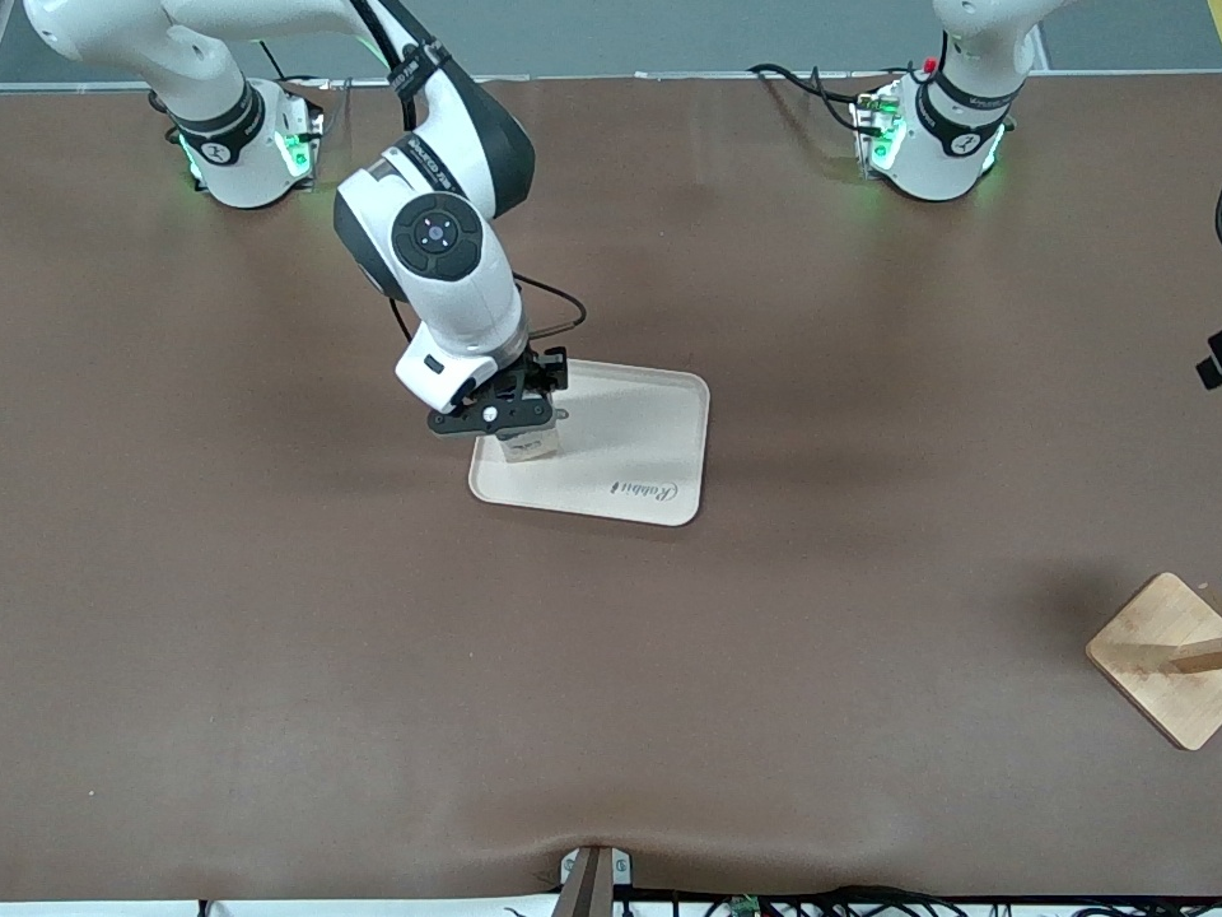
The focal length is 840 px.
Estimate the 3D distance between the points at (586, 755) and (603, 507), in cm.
30.8
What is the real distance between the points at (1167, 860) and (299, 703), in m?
1.02
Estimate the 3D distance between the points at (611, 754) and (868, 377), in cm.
61.1
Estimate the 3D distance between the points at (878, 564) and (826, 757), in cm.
24.8
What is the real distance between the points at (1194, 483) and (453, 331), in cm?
101.0
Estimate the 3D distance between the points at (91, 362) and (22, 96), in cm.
53.3
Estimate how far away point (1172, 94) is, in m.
1.33
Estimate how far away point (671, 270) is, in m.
1.23
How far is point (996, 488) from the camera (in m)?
1.11
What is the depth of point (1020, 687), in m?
1.02
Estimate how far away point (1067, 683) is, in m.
1.02
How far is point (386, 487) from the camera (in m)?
1.12
